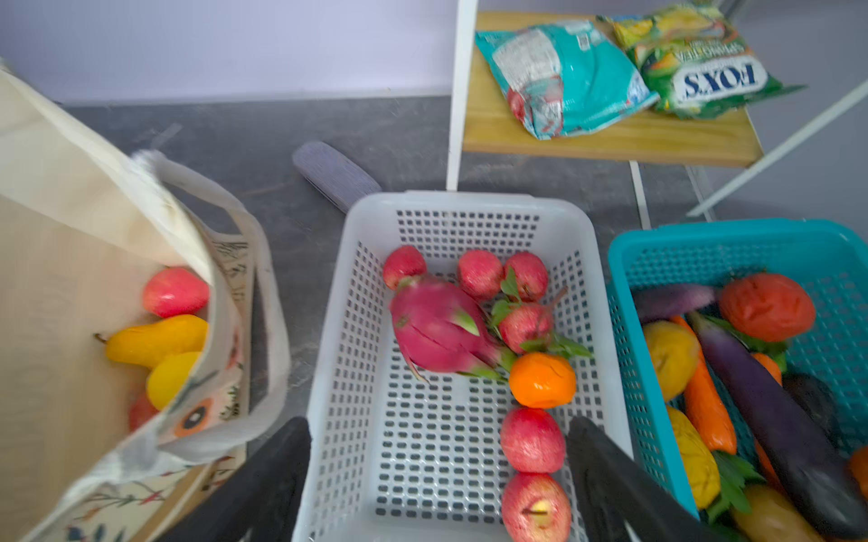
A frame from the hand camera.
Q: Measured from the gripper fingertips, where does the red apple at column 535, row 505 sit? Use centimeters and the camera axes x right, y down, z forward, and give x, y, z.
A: (8.6, 15.1, 17.4)
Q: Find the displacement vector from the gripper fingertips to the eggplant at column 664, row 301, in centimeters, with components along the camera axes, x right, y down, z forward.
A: (26.4, -0.6, 25.9)
